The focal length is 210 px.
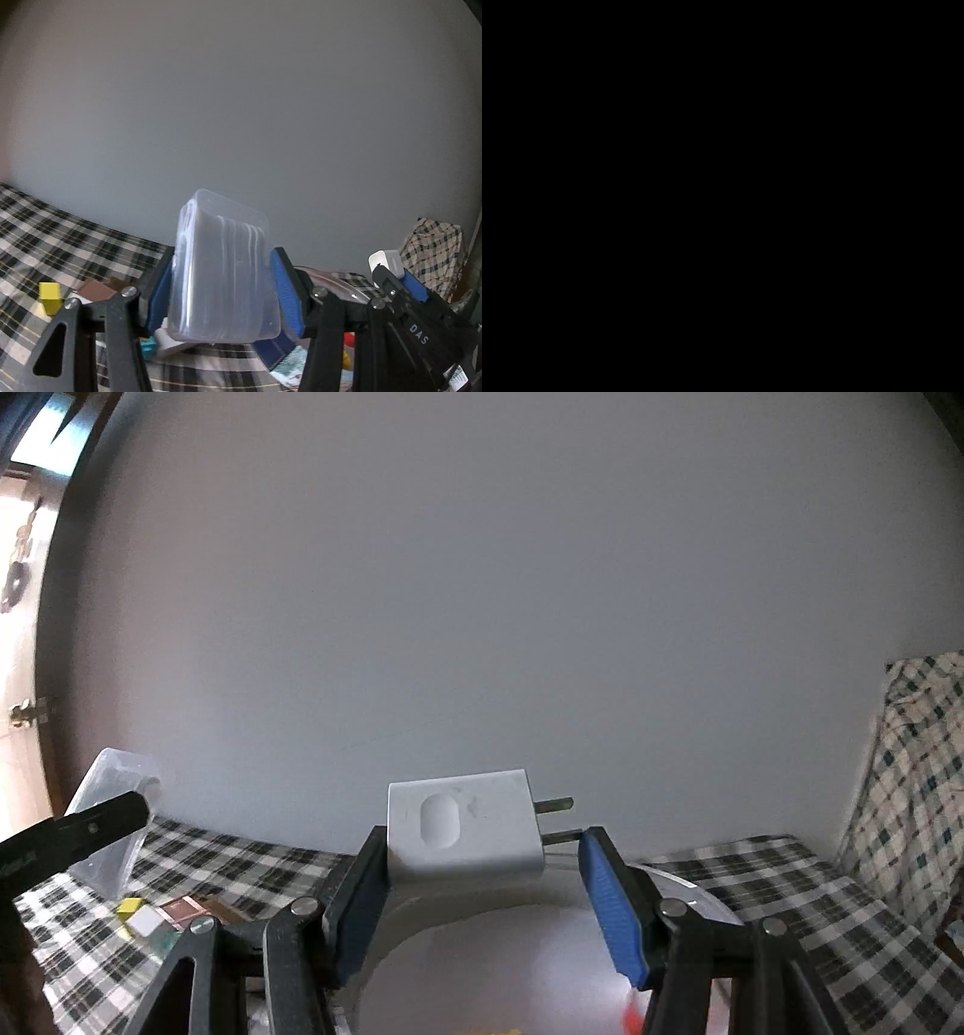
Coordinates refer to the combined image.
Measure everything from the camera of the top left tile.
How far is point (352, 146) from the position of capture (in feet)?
1.498

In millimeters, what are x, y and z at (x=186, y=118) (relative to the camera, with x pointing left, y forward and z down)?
(99, 355, -143)

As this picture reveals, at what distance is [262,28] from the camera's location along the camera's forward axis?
0.328 m

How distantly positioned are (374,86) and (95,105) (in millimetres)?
660

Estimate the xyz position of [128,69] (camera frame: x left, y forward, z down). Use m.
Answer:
(0.208, 0.298, -0.244)

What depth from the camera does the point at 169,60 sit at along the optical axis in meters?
0.314

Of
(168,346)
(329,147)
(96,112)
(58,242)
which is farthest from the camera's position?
(329,147)

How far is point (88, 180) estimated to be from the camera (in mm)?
332

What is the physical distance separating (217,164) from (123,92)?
235 mm

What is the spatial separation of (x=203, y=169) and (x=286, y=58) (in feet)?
0.964

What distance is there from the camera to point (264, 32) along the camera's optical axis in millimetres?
332

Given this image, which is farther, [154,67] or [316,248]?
[316,248]

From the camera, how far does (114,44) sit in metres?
0.271

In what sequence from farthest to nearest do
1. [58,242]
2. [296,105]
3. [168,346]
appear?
[296,105]
[58,242]
[168,346]

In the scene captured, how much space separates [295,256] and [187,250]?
1.504 feet

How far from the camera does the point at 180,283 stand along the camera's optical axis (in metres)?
0.088

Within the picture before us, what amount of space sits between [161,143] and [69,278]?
0.281 m

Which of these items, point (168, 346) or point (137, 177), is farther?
point (137, 177)

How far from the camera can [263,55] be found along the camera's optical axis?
349 mm

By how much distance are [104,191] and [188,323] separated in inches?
14.65

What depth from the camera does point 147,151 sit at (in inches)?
13.88

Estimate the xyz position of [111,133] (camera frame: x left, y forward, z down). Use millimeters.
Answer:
(241, 324, -121)

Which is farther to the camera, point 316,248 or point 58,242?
point 316,248
